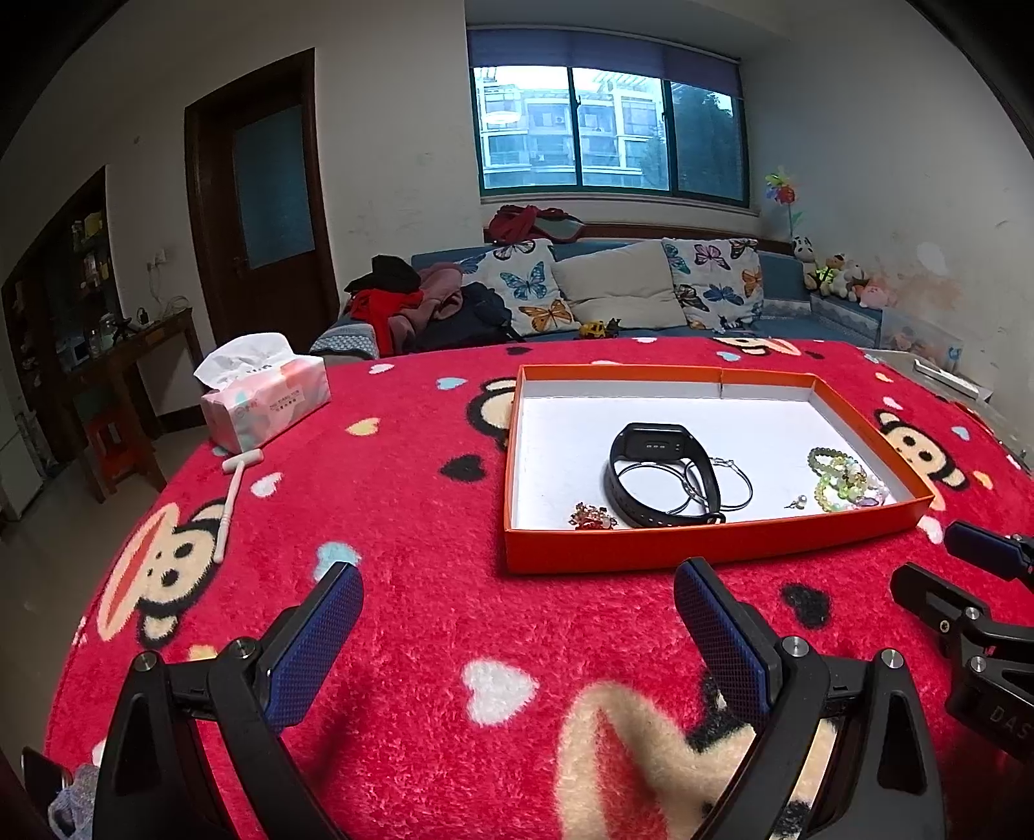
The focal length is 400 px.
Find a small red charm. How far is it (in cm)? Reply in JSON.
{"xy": [592, 517], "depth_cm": 21.7}
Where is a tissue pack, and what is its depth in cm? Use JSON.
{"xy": [265, 401], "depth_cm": 30.9}
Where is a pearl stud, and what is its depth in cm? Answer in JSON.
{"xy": [800, 503], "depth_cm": 21.1}
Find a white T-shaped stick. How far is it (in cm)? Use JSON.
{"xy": [230, 497], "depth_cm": 24.7}
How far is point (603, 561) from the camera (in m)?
0.180
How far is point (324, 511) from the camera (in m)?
0.239
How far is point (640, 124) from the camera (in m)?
1.998
